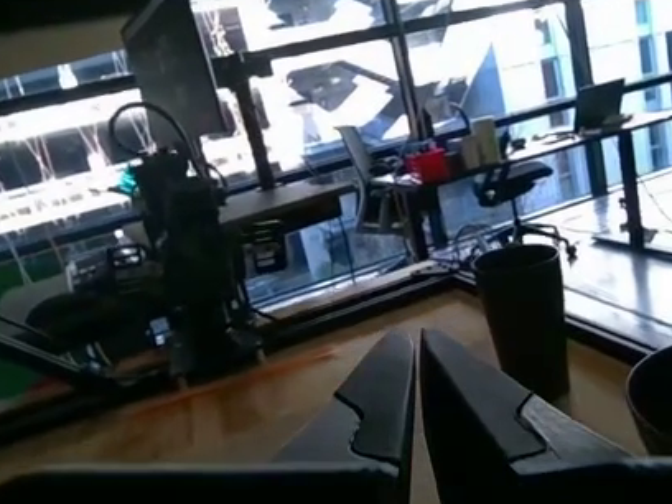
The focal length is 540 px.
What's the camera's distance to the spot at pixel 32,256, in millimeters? 3172 mm
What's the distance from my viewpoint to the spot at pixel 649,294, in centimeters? 264.1 cm
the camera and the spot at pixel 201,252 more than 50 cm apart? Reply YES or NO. YES
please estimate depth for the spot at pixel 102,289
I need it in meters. 1.000 m
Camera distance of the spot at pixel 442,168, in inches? 102.8 in
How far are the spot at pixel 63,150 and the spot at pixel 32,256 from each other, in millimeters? 634 mm
